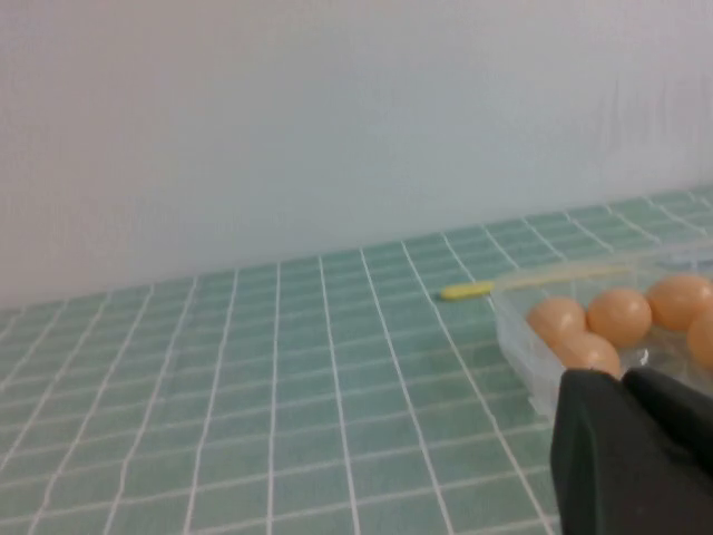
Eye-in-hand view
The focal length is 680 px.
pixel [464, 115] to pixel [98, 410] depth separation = 0.194 m
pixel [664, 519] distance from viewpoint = 0.066 m
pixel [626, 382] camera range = 0.109 m
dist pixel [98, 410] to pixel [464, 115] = 0.452 m
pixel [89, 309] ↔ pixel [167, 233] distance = 0.115 m
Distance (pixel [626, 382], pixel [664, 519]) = 0.045 m
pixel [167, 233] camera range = 0.722 m
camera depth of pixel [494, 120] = 0.718 m
